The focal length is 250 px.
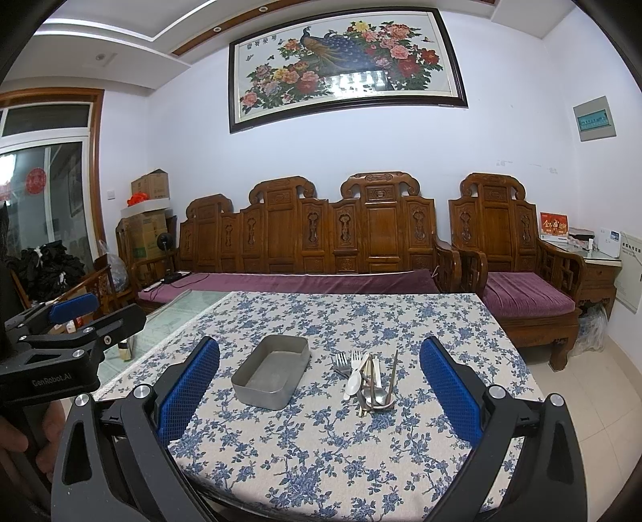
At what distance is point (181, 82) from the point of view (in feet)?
5.439

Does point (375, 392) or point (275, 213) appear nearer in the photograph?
point (375, 392)

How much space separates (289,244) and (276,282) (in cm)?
33.0

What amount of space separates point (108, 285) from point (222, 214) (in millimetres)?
1127

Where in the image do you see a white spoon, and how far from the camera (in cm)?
[353, 382], 47.3 cm

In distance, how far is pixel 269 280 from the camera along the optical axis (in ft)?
5.165

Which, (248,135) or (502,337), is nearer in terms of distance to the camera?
(502,337)

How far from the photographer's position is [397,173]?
146.0 cm

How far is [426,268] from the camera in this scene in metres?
1.461

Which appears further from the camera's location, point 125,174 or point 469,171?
point 125,174

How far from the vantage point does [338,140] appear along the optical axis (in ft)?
4.989

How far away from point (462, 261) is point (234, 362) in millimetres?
1068

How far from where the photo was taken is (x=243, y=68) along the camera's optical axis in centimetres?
147.2

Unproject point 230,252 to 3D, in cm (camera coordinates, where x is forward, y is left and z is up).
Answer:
(186.5, 70.3, 14.7)

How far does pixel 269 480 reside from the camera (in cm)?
27.7

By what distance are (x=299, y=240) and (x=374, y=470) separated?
1521 millimetres

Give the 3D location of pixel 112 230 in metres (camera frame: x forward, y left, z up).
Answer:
(1.718, 1.971, 0.387)

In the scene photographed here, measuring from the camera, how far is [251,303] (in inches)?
38.09
